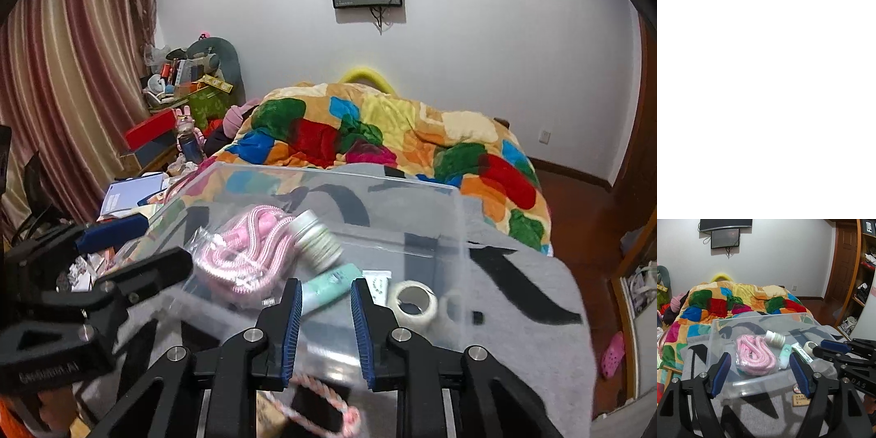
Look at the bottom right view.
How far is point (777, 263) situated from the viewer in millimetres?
1510

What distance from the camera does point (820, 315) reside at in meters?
1.715

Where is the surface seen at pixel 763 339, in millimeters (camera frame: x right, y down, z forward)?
(-6, 28, 257)

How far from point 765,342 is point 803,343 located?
0.119 metres

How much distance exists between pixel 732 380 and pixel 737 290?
2.298 ft

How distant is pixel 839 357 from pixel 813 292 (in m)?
2.429

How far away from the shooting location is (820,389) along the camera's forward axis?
58 mm

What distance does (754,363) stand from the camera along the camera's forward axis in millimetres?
177

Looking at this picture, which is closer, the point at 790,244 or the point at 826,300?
the point at 790,244

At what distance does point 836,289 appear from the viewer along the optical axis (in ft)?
5.921

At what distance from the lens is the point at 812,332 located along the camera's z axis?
0.280 m

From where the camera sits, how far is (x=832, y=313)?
72.03 inches

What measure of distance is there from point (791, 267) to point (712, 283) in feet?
4.844

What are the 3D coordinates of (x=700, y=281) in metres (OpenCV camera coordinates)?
(-1.003, -0.723, 1.279)

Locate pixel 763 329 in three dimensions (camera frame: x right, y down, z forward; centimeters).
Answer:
(-0.8, 0.4, 27.9)

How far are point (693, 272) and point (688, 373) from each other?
162.1 cm

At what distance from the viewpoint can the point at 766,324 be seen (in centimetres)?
27.1

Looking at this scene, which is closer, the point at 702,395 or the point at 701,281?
the point at 702,395

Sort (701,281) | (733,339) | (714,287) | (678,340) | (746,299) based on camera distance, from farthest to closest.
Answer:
(701,281)
(746,299)
(714,287)
(678,340)
(733,339)

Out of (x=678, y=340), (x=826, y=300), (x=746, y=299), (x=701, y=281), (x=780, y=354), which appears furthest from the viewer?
(x=826, y=300)

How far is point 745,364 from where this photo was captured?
0.556ft

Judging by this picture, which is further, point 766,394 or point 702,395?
point 766,394

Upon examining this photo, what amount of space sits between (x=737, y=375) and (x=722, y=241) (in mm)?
1570
